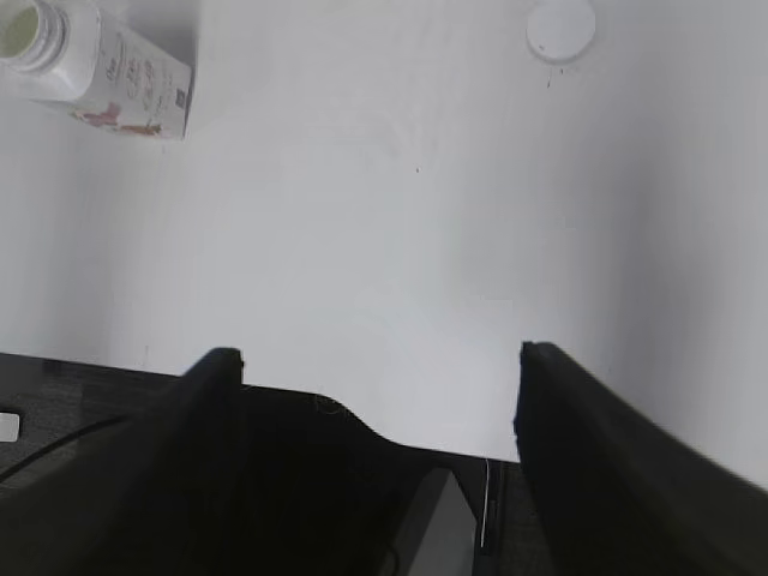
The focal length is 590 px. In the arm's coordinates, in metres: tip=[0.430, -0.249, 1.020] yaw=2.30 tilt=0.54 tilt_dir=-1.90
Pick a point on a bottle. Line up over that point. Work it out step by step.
Bottle: pixel (70, 59)
Spot straight below the gripper: (486, 323)
Gap right in the image ~ -0.207 m
Gap up in the image ~ 0.142 m
Image right, in the arm's axes = (cos(yaw), sin(yaw)) = (cos(2.30), sin(2.30)) = (-0.666, 0.746)
Image up, in the arm's axes = (-sin(yaw), cos(yaw)) = (-0.746, -0.666)
Move = gap right * image right + gap up * image up = -0.207 * (-0.666, 0.746) + 0.142 * (-0.746, -0.666) = (0.032, -0.249) m
Target = tip + move = (0.430, -0.249) + (0.032, -0.249) = (0.462, -0.498) m
Distance to move = sqrt(0.032**2 + (-0.249)**2) = 0.251 m
Lined up to begin with (within 0.02 m)? 0.251 >= 0.02, so no
